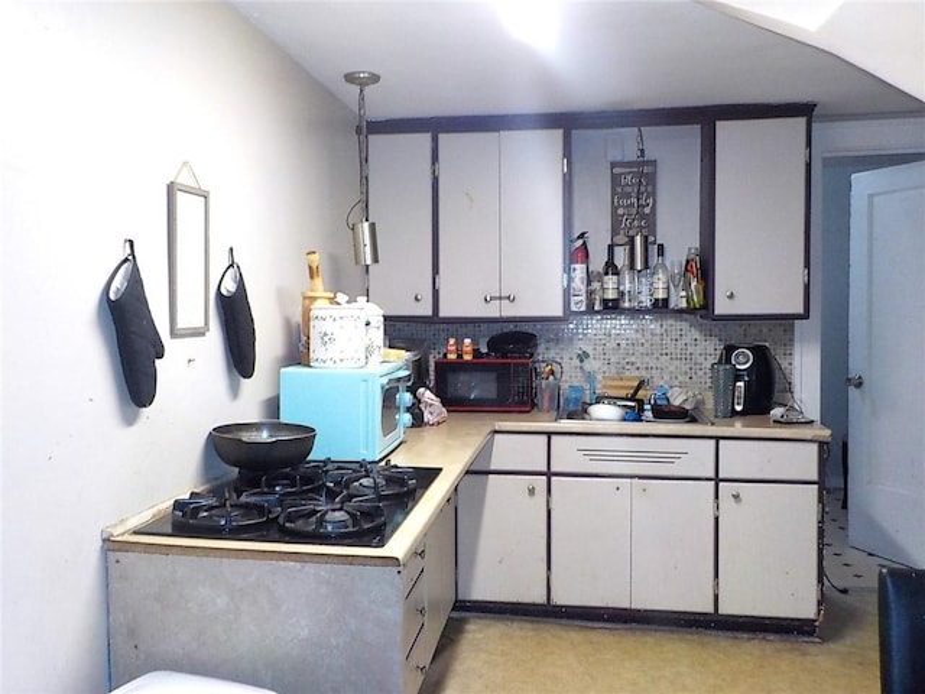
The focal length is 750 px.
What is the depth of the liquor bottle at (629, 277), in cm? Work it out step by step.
Edge pixels: (628, 244), (627, 309)
Real size ≈ 30.4 cm
Apparent size = √((628 − 627)² + (309 − 244)²) = 65 px
Depth = focal length × real size / apparent size = 750 × 30.4 / 65 = 350.8 cm
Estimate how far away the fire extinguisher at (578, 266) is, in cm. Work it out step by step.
Edge pixels: (579, 233), (578, 311)
Real size ≈ 36.3 cm
Apparent size = √((579 − 578)² + (311 − 233)²) = 78 px
Depth = focal length × real size / apparent size = 750 × 36.3 / 78 = 349.0 cm
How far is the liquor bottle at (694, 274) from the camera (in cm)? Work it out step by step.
Edge pixels: (689, 248), (696, 309)
Real size ≈ 27.8 cm
Apparent size = √((696 − 689)² + (309 − 248)²) = 61 px
Depth = focal length × real size / apparent size = 750 × 27.8 / 61 = 341.8 cm
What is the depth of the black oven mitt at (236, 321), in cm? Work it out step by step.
Edge pixels: (228, 249), (255, 369)
Real size ≈ 35.8 cm
Apparent size = √((255 − 228)² + (369 − 249)²) = 123 px
Depth = focal length × real size / apparent size = 750 × 35.8 / 123 = 218.3 cm
